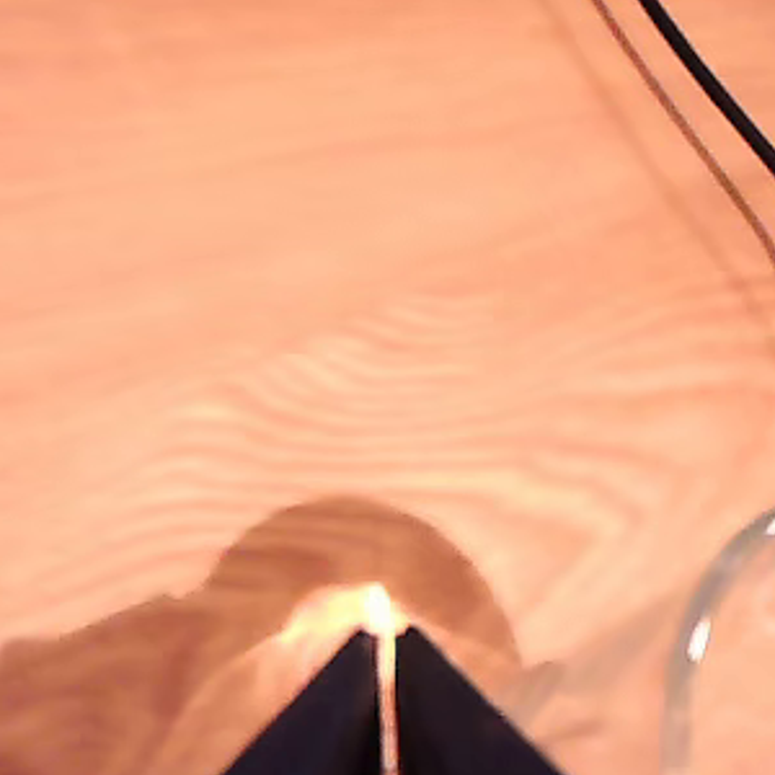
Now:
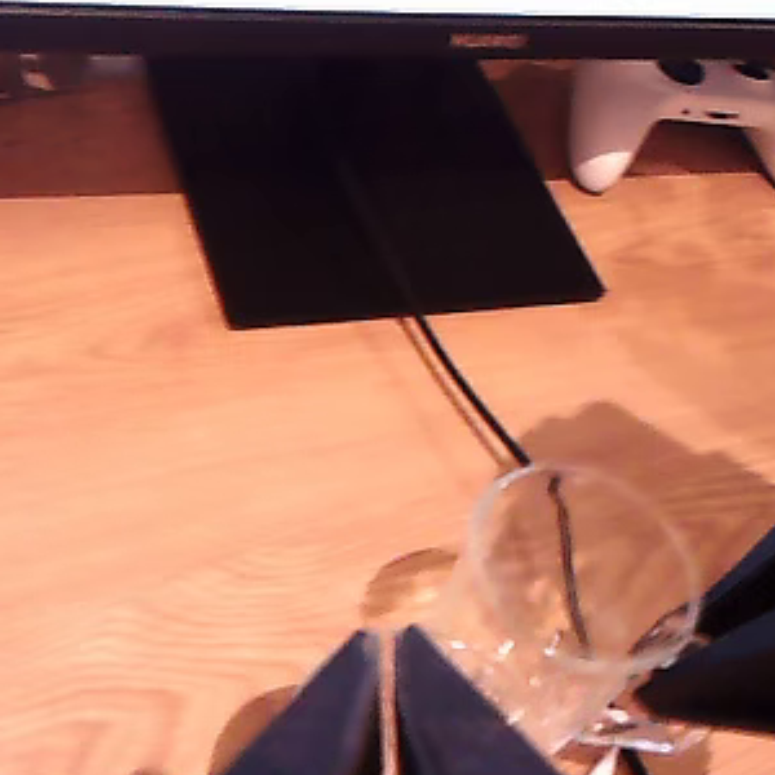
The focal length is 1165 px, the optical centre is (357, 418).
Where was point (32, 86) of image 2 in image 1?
out of view
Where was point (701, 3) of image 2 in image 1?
out of view
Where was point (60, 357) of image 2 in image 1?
out of view
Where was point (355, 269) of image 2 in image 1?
out of view
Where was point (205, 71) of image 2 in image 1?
out of view
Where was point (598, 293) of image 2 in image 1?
out of view
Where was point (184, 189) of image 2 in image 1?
out of view
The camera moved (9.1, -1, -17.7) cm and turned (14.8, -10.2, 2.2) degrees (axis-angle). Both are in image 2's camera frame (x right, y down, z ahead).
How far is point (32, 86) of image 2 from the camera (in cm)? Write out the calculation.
Same point in image 1: out of view, so can't triangulate
Depth by eye ≈ 55.2 cm
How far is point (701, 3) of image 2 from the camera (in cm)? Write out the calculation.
Same point in image 1: out of view, so can't triangulate
Depth by eye ≈ 48.0 cm
